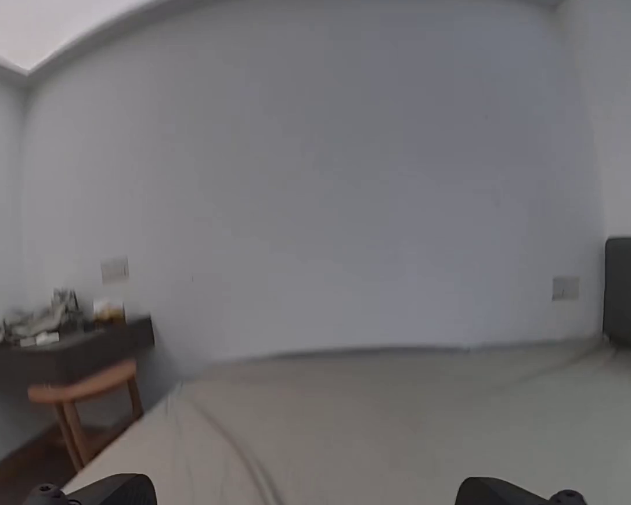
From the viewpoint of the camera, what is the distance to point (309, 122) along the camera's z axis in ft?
4.668

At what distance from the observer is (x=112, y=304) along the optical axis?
131.5cm

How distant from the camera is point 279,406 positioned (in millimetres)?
917

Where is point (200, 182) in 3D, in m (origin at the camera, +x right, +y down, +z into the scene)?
(-0.518, -0.338, 1.458)

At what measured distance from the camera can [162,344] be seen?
146.7cm

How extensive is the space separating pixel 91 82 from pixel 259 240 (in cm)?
146.3

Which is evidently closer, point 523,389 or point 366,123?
point 523,389

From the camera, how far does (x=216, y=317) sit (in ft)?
4.743

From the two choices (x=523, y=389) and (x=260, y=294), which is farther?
(x=260, y=294)

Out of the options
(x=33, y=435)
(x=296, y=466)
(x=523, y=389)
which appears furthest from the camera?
(x=33, y=435)

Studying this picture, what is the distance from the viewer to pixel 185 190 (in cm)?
146.4

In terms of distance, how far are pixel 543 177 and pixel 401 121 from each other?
718 mm

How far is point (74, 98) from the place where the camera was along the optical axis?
153.6cm

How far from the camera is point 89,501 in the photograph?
5.3 cm

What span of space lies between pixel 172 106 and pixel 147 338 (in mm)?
1147

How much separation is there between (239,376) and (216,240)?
2.007 feet

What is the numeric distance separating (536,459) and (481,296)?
3.029 feet

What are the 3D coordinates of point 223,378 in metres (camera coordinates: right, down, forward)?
(-0.363, 0.485, 1.190)

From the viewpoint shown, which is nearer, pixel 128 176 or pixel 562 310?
pixel 562 310

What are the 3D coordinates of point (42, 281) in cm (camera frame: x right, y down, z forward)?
(-162.2, 7.1, 153.6)

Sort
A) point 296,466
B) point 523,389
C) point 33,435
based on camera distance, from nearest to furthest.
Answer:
1. point 296,466
2. point 523,389
3. point 33,435

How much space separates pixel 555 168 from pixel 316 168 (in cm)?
114.7

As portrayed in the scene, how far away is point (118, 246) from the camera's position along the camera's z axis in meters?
1.491
